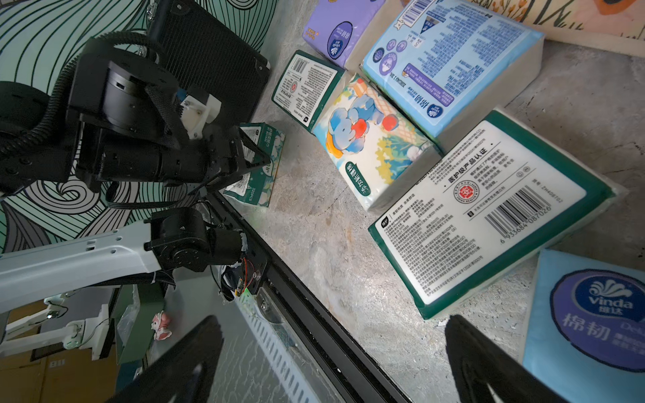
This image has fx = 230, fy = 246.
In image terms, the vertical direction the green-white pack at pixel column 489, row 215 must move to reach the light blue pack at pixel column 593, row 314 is down.
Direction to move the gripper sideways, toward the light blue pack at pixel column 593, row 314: right.
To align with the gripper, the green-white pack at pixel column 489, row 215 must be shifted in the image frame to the left.
